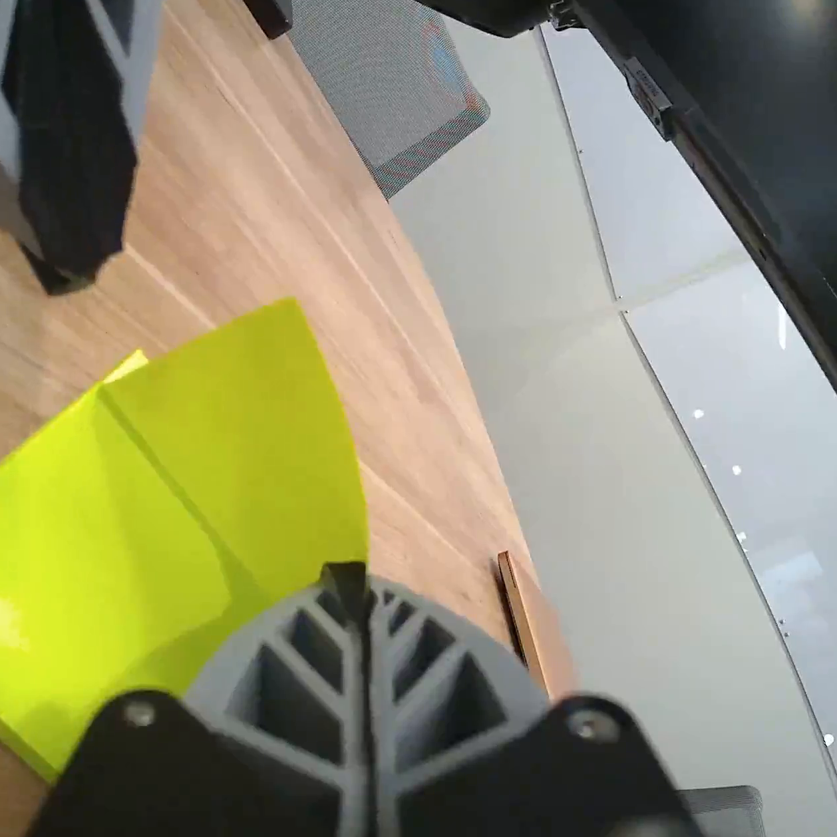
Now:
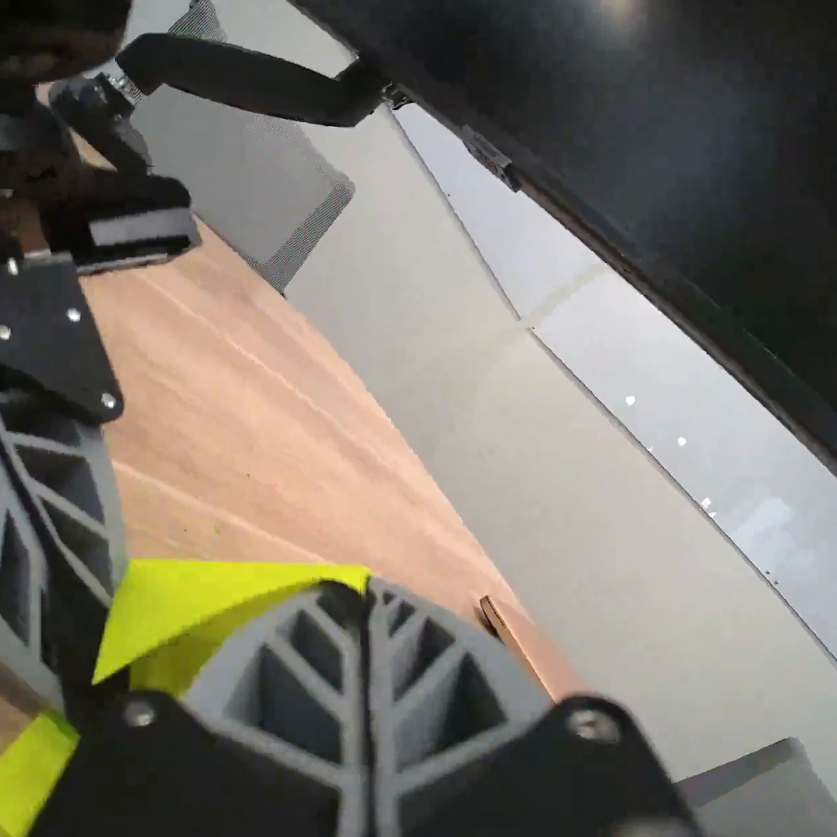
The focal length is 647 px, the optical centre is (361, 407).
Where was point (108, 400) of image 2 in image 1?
moved
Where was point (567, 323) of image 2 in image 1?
[661, 317]
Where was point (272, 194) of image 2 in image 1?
[404, 99]
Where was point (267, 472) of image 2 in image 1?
[324, 358]
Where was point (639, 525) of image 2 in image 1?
[670, 539]
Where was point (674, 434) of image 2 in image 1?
[734, 460]
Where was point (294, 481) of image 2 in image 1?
[349, 377]
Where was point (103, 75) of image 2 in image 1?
out of view
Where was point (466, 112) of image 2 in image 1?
[637, 41]
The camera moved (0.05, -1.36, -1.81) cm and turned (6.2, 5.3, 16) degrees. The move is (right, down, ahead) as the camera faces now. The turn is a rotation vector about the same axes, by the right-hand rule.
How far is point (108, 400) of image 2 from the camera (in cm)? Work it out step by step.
Match in image 1: it moved, so can't triangulate
Depth by eye ≈ 12.7 cm
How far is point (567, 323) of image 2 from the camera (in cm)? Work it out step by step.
Match in image 1: (661, 317)
Lens distortion: small
With the camera's turn undone = (661, 317) rotated by (-6.2, -5.3, -16) degrees = (563, 322)
Parallax in x = 563 − 567 = -4 px, too small to triangulate
Depth by eye ≈ 302.8 cm
